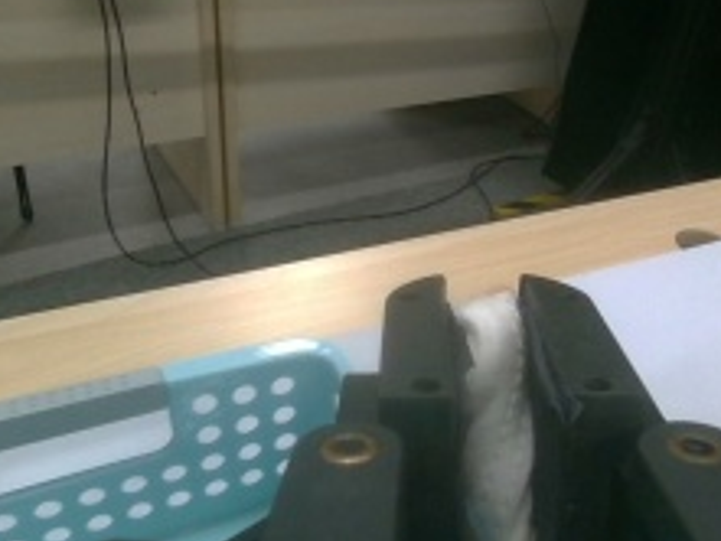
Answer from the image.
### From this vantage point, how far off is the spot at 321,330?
It's 43.9 centimeters away.

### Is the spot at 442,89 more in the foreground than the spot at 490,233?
no

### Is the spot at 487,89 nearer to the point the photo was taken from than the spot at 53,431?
no

